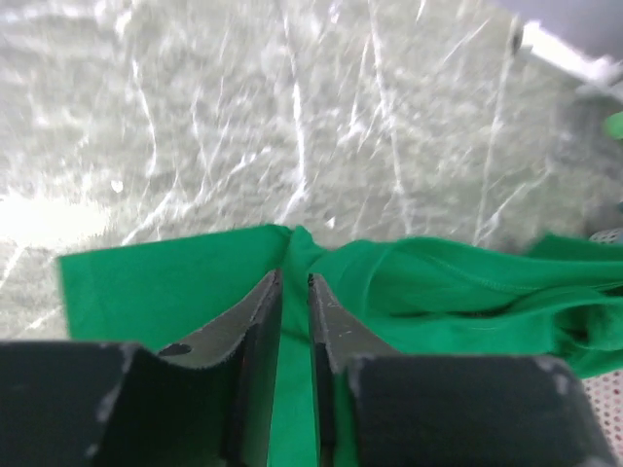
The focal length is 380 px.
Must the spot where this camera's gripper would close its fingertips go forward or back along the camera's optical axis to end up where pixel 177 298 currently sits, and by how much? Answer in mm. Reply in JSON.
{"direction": "forward", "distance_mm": 132}

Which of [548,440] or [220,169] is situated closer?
[548,440]

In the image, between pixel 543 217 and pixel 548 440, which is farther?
pixel 543 217

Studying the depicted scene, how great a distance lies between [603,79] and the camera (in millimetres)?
538

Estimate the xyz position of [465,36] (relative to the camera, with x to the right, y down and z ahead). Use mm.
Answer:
(184, -235, 445)

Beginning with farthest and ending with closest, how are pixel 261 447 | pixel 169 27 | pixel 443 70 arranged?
pixel 443 70, pixel 169 27, pixel 261 447

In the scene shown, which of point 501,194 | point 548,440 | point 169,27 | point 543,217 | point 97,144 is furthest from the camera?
point 543,217

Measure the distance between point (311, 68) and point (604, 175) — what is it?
1.718 feet

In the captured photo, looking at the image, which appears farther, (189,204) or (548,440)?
(189,204)

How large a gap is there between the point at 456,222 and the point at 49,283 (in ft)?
1.258

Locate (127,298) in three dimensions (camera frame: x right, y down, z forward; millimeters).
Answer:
(-129, 44, 266)

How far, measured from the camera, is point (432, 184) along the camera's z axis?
1.351ft

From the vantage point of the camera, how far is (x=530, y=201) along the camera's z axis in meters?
0.495

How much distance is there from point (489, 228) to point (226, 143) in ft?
1.068

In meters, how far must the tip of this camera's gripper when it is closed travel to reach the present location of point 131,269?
0.170

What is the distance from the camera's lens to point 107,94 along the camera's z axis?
0.872 feet

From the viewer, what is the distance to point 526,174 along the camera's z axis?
1.614 ft

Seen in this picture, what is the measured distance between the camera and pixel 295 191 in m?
0.334

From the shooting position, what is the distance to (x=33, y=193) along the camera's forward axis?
0.801ft

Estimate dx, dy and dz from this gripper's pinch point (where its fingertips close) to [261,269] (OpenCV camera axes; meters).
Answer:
(-0.034, 0.009, 0.162)

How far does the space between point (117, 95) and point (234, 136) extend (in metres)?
0.088

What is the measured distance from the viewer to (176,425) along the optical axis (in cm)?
4.5

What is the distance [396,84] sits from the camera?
0.392m

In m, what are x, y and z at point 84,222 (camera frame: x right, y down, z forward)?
(-0.154, -0.009, 0.257)

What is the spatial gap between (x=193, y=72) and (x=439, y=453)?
1.045 feet

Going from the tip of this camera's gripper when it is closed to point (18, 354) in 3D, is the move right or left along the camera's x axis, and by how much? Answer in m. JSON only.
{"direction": "left", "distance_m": 0.020}

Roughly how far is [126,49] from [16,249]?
15.7 cm
